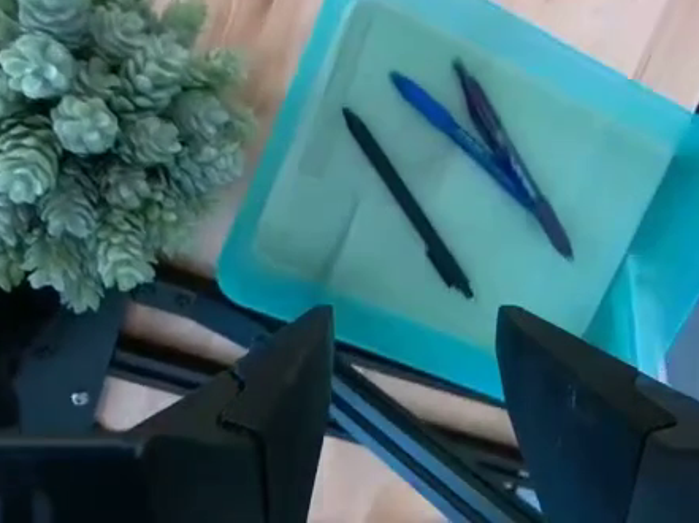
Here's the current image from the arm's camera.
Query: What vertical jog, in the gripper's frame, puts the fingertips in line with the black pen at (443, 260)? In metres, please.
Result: Down 0.072 m
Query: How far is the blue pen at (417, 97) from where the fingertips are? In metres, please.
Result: 0.228 m
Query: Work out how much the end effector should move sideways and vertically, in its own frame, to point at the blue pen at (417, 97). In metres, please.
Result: Right 0.013 m; up 0.032 m
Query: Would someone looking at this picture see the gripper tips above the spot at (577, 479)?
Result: Yes
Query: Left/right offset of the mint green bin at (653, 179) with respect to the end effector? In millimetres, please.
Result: Right 175 mm
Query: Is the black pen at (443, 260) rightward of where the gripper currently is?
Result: Yes
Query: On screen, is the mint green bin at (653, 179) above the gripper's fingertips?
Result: Yes
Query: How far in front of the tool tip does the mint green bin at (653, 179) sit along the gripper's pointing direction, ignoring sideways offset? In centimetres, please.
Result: 24.3 cm
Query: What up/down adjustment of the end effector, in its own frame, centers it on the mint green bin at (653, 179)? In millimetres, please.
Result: Down 23 mm
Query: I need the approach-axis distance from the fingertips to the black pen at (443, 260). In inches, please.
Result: 8.6 in
